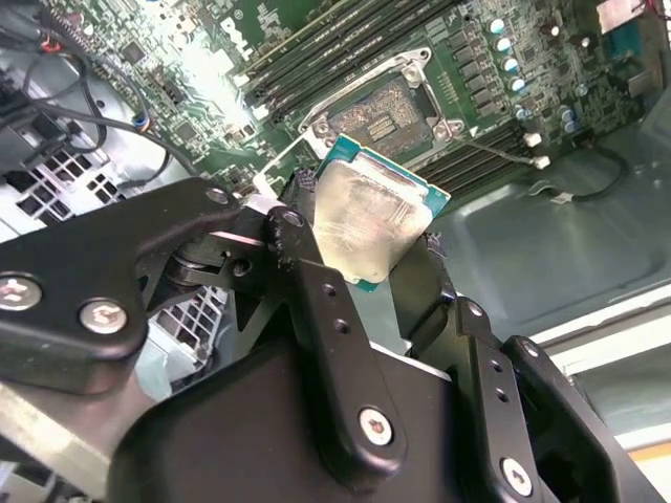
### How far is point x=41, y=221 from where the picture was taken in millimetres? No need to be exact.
About 262 mm.

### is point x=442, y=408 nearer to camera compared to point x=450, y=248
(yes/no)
yes

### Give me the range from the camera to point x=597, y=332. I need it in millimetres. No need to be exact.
The depth is 204 mm.

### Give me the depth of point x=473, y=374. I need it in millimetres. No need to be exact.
88 mm.

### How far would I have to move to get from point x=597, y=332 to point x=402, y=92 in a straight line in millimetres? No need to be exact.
~186 mm

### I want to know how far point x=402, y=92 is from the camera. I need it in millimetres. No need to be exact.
I'd estimate 280 mm.

